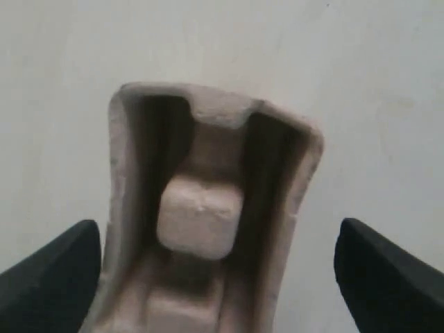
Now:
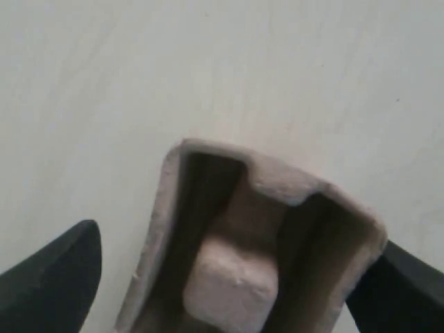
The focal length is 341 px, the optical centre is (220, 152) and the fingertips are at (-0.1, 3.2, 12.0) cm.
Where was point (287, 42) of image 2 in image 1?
out of view
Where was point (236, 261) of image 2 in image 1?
[198, 191]
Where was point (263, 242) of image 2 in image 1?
[227, 171]
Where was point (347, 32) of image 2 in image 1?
out of view
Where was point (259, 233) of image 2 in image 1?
[222, 163]
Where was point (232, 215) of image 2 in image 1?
[194, 153]
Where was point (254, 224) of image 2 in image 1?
[215, 157]
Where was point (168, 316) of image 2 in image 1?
[163, 261]
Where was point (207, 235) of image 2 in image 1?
[172, 175]
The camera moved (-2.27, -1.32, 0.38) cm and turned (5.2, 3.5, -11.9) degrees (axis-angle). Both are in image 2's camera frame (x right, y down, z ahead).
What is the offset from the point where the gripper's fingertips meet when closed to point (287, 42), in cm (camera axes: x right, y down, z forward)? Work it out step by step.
In image 1: out of view, so can't triangulate
Estimated depth ~ 13.4 cm
Right of the camera = (x - centre x) * depth / focal length = (287 - 220) * 13.4 / 341 = 2.6 cm
Down from the camera = (y - centre y) * depth / focal length = (42 - 152) * 13.4 / 341 = -4.3 cm
From the fingertips = (right, down, depth) - fingertips = (2.6, -4.3, 13.4) - (-0.1, 3.2, 12.0) = (2.7, -7.5, 1.4) cm
Between the fingers? no
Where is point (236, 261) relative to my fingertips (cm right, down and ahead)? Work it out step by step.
In image 1: (198, 191)
Lens distortion: small
With the camera's turn undone = (198, 191) rotated by (-5.2, -3.5, 11.9) degrees = (166, 215)
Parallax in x = 166 - 236 = -70 px
Pixels from centre = 166 - 220 = -54 px
Depth = (focal length * move right - pixels from centre * move ahead) / parallax = (341 * (-2.27) - (-54) * 0.38) / (-70) = (-774.07 - (-20.52)) / (-70) = -753.55 / (-70) = 10.8 cm
Right of the camera = (x - centre x) * depth / focal length = (236 - 220) * 10.8 / 341 = 0.5 cm
Down from the camera = (y - centre y) * depth / focal length = (261 - 152) * 10.8 / 341 = 3.5 cm
From the fingertips = (right, down, depth) - fingertips = (0.5, 3.5, 10.8) - (-0.1, 3.2, 12.0) = (0.6, 0.3, -1.2) cm
Between the fingers? yes
